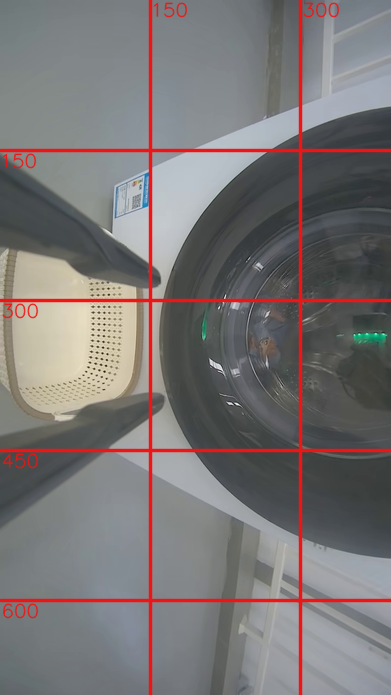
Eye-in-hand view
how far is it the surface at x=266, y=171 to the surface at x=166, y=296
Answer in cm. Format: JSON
{"result_cm": 21.8}

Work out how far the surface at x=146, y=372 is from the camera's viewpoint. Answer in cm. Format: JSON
{"result_cm": 50.3}

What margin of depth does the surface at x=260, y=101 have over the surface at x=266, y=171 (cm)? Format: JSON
{"result_cm": 76.2}

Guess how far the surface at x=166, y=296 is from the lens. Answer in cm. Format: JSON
{"result_cm": 42.2}

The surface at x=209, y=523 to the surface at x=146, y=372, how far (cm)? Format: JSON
{"result_cm": 91.8}

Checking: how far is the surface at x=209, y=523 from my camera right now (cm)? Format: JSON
{"result_cm": 109.3}

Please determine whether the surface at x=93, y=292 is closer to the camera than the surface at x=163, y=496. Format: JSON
{"result": true}

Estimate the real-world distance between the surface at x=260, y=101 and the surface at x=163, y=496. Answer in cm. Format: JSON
{"result_cm": 158.4}

